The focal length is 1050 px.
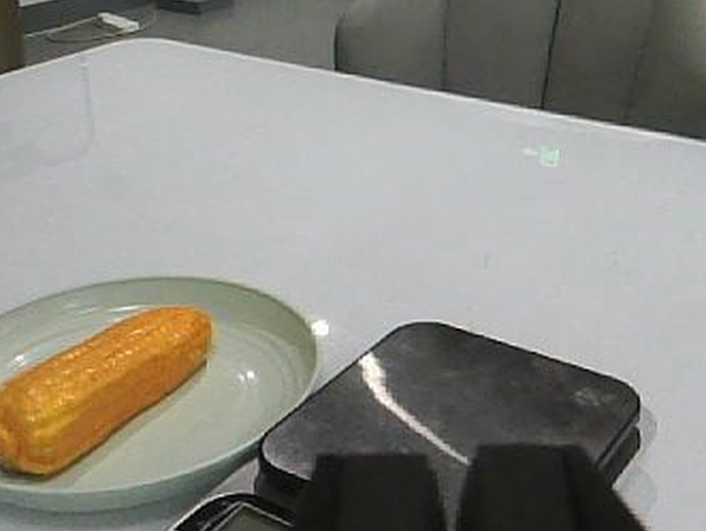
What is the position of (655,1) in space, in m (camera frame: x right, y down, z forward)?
(0.333, -0.291, 1.133)

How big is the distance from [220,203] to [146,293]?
0.182m

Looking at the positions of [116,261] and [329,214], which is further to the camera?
[329,214]

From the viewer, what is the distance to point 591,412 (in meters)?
0.473

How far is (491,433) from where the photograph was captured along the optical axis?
463mm

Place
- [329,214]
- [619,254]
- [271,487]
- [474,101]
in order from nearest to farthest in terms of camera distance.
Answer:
[271,487] < [619,254] < [329,214] < [474,101]

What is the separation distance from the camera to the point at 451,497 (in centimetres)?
42.7

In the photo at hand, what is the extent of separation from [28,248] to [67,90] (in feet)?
1.183

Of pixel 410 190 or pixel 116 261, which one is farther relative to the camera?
pixel 410 190

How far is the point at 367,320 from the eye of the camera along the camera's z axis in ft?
2.071

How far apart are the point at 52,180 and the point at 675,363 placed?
0.511 meters

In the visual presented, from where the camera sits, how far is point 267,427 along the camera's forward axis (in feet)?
1.718

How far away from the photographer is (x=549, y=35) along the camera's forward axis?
124.6 cm

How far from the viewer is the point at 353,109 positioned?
98.8cm

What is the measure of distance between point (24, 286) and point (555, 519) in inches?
24.71

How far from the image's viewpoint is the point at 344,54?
125.3 cm

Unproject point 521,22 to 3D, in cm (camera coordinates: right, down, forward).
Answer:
(20.3, -29.3, 124.9)

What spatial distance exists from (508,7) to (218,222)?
2.058ft

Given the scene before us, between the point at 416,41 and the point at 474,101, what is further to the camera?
the point at 416,41

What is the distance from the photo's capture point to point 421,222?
754 millimetres

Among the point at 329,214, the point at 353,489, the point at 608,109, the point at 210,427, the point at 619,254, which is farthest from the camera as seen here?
the point at 608,109

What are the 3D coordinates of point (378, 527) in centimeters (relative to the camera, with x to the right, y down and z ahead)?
(0.2, 2.4, 9.7)

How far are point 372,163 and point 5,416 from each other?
44.1 centimetres
